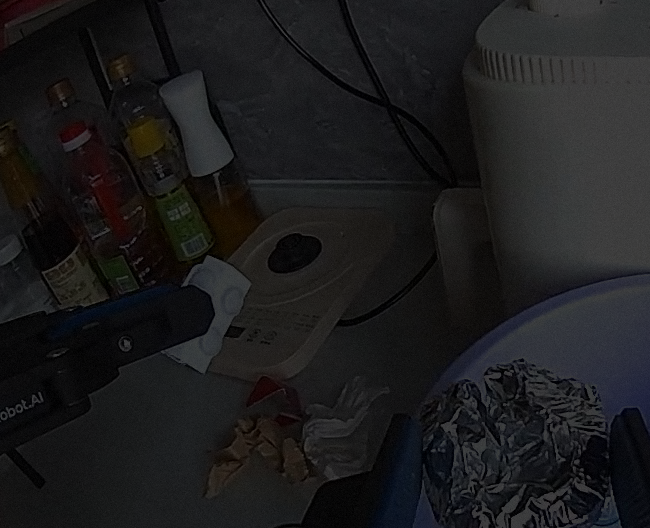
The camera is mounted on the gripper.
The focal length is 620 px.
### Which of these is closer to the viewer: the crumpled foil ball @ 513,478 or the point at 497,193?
crumpled foil ball @ 513,478

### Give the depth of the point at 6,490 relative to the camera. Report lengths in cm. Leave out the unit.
52.1

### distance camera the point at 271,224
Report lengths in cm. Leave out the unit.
68.2

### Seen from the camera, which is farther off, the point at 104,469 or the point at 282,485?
point at 104,469

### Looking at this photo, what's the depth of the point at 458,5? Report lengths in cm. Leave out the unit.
46.2

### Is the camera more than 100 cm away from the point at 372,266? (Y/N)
N

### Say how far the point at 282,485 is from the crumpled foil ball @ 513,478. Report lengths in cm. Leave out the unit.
34.2

